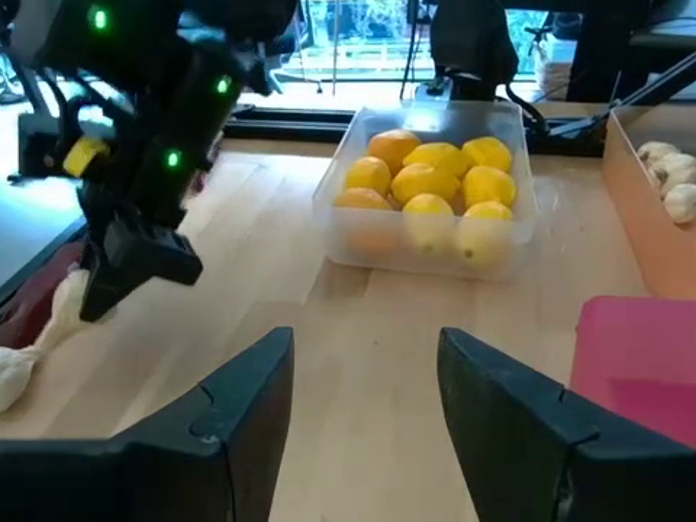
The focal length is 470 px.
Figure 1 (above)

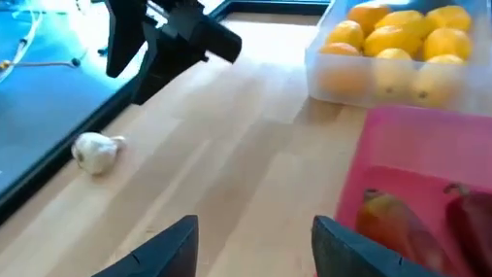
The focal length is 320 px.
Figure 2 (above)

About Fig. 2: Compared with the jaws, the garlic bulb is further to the left in the image.
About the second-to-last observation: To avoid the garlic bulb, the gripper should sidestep left.
